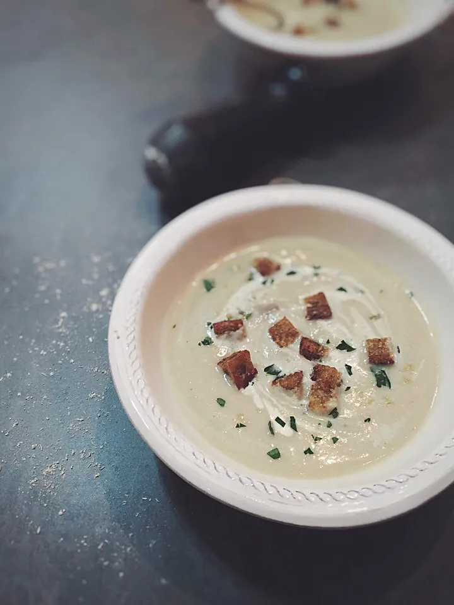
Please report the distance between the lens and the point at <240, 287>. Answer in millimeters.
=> 515 mm
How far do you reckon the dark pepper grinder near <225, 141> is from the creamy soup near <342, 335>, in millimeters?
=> 187 mm
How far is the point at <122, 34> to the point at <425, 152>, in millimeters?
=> 299 mm
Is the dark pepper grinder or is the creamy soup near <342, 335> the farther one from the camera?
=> The dark pepper grinder
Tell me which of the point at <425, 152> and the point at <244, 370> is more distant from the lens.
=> The point at <425, 152>
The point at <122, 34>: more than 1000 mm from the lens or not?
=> No
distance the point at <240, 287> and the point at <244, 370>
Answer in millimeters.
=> 65 mm
